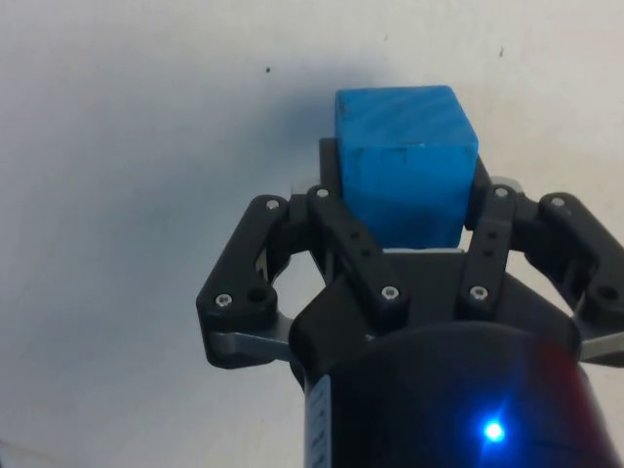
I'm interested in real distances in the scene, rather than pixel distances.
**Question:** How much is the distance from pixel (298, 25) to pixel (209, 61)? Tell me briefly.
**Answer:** Measured in 3D, the distance from pixel (298, 25) to pixel (209, 61) is 4.9cm.

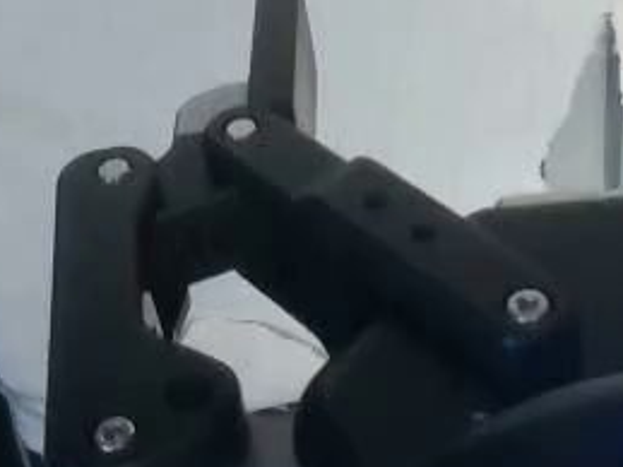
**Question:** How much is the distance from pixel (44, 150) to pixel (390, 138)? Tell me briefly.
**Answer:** Measured in 3D, the distance from pixel (44, 150) to pixel (390, 138) is 18.8cm.

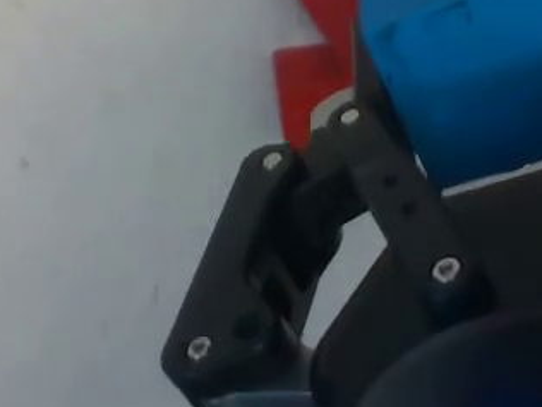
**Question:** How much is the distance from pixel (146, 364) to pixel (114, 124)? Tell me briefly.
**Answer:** Measured in 3D, the distance from pixel (146, 364) to pixel (114, 124) is 13.7cm.

